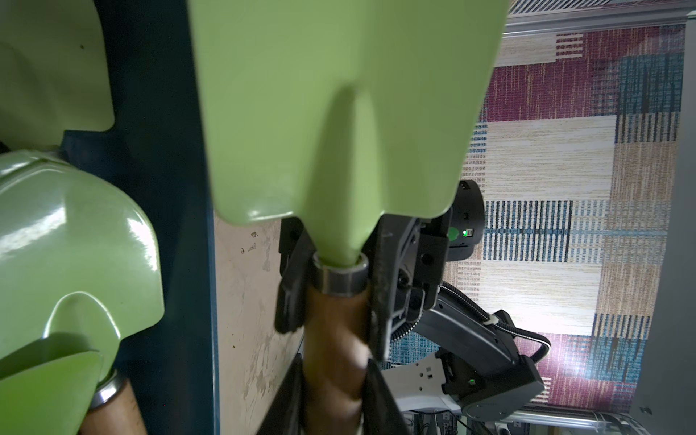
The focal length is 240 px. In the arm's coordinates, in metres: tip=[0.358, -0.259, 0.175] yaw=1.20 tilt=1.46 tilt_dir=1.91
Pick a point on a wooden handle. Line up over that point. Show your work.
Wooden handle: pixel (335, 339)
Spot straight below the gripper: (59, 336)
Gap right in the image ≈ -0.027 m, after correcting for the viewing angle (in raw pixels, the point is right of the landing spot)
Gap up in the image ≈ 0.009 m
Image right, in the arm's axes = (cos(yaw), sin(yaw)) = (cos(1.20), sin(1.20)) = (0.362, 0.932)
Image up, in the arm's axes = (-sin(yaw), cos(yaw)) = (-0.932, 0.362)
Move = gap right × image right + gap up × image up = -0.027 × (0.362, 0.932) + 0.009 × (-0.932, 0.362) = (-0.018, -0.022) m
Target = tip + move = (0.358, -0.259) + (-0.018, -0.022) = (0.340, -0.281) m
Length of the move = √((-0.018)² + (-0.022)²) = 0.028 m
Lined up before the move (within 0.02 m)? 0.028 ≥ 0.02, so no
